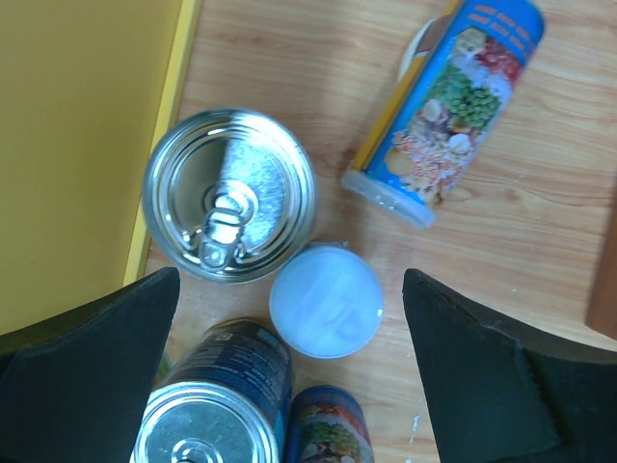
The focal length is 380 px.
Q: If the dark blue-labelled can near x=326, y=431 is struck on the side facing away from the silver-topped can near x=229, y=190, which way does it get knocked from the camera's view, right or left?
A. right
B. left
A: B.
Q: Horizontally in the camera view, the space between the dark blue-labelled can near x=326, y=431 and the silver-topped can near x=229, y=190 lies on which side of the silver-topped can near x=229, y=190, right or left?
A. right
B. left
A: A.
